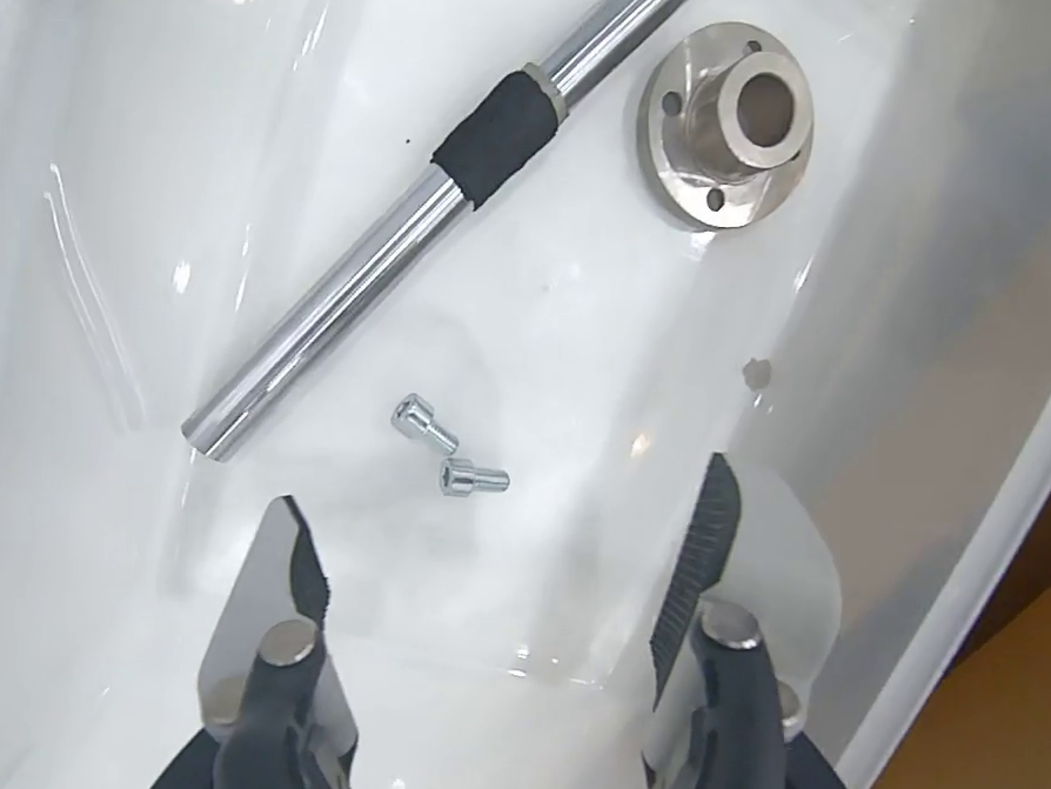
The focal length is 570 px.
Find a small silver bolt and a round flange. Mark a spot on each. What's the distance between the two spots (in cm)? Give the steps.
Small silver bolt: pixel (412, 420), depth ≈ 18.5 cm
Round flange: pixel (724, 109), depth ≈ 15.5 cm
Offset in the image plane ≈ 12.7 cm
Depth offset = 18.5 − 15.5 = 3.0 cm
Distance = √(offset in the image plane² + depth offset²) = √(12.7² + 3.0²) = 13.0 cm
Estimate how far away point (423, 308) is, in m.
0.181
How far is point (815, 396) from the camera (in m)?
0.178
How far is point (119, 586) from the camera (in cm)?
17.7
